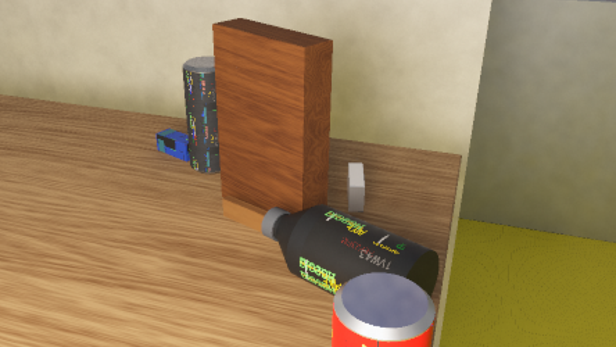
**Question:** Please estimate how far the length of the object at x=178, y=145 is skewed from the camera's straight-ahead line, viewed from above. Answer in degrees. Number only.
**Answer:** 53

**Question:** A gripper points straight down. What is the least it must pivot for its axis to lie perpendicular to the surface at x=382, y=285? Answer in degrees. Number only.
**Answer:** 0

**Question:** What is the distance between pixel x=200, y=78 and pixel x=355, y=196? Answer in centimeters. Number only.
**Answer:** 21.7

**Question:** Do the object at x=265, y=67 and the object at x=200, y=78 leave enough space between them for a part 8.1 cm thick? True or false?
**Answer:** false

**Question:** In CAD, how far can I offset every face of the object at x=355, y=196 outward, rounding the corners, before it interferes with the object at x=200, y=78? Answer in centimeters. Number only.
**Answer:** 14.7

